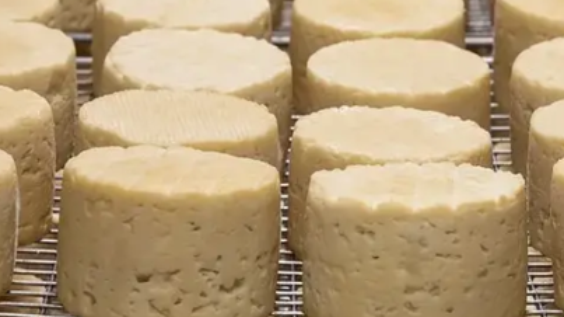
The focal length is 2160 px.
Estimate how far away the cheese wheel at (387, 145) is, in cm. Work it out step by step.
Edge pixels: (288, 229), (489, 133)
True size ~ 24.1 cm
Size in pixels = sqrt((489 - 288)**2 + (229 - 133)**2) = 223 px
Depth = focal length * true size / size in pixels = 2160 * 24.1 / 223 = 233.4 cm
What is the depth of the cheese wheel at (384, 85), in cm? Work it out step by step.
Edge pixels: (305, 69), (490, 86)
True size ~ 22.5 cm
Size in pixels = sqrt((490 - 305)**2 + (86 - 69)**2) = 186 px
Depth = focal length * true size / size in pixels = 2160 * 22.5 / 186 = 261.3 cm
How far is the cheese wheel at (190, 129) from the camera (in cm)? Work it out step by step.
Edge pixels: (76, 116), (278, 135)
True size ~ 22.1 cm
Size in pixels = sqrt((278 - 76)**2 + (135 - 116)**2) = 203 px
Depth = focal length * true size / size in pixels = 2160 * 22.1 / 203 = 235.2 cm
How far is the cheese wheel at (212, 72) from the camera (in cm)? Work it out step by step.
Edge pixels: (108, 49), (291, 99)
True size ~ 23.0 cm
Size in pixels = sqrt((291 - 108)**2 + (99 - 49)**2) = 190 px
Depth = focal length * true size / size in pixels = 2160 * 23.0 / 190 = 261.5 cm
